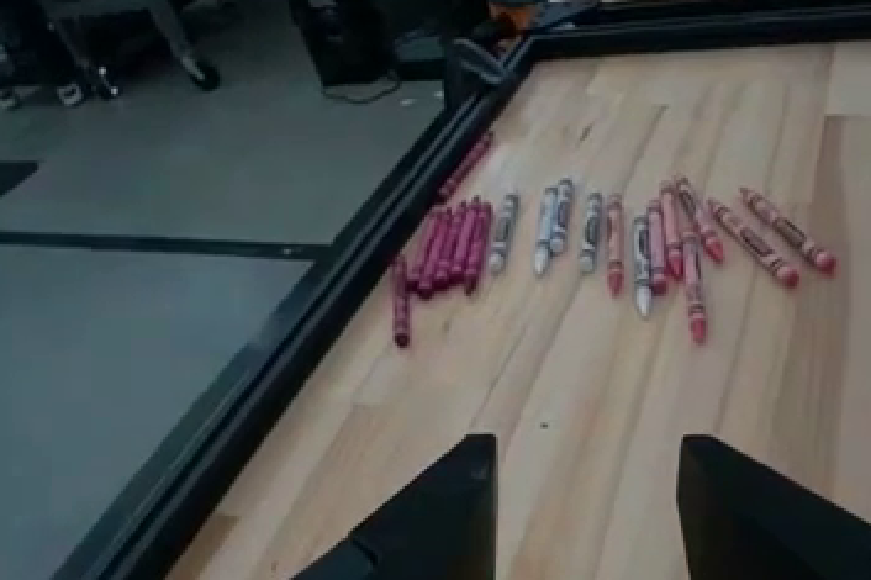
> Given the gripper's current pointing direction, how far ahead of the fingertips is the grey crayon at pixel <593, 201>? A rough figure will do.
Projected onto the approach axis, the distance from the fingertips to the grey crayon at pixel <593, 201> comes to 0.41 m.
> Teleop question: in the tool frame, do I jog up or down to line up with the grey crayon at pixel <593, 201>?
In the tool frame, the vertical direction toward the grey crayon at pixel <593, 201> is down.
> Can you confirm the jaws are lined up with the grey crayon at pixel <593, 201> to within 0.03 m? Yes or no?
no
